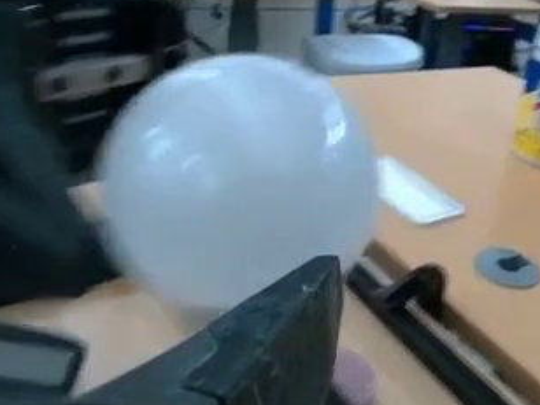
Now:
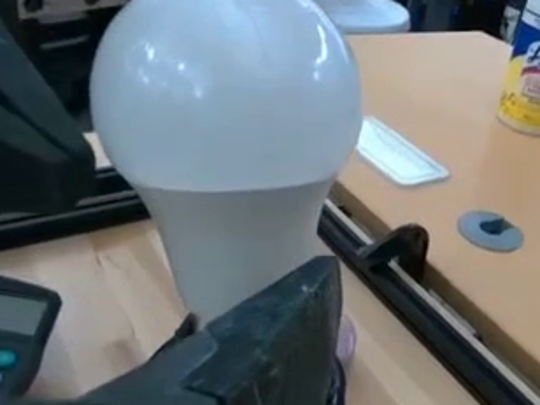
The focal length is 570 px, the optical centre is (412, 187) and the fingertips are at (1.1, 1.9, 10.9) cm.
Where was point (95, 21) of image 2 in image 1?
[115, 96]
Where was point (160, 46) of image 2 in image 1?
[174, 137]
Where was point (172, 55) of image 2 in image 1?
[185, 146]
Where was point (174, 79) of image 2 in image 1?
[187, 169]
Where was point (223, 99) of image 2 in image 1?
[235, 186]
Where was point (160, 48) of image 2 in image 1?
[173, 139]
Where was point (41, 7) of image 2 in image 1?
[65, 88]
